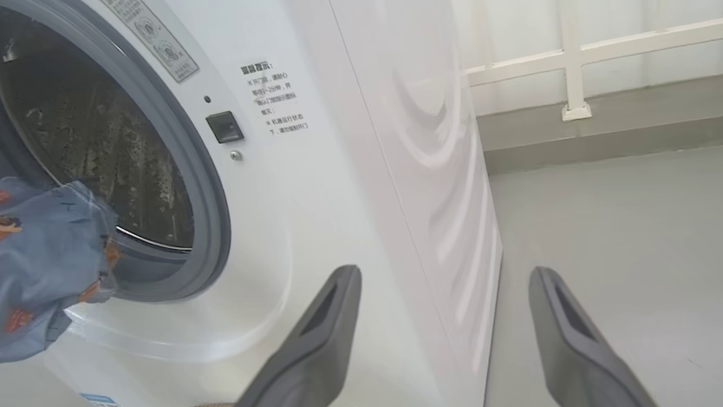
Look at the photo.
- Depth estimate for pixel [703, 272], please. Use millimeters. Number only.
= 616
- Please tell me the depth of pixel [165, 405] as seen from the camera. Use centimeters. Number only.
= 62.6
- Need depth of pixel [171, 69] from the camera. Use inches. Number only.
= 13.4
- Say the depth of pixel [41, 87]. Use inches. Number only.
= 22.4
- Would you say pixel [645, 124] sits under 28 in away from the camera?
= No.
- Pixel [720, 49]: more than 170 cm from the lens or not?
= No.
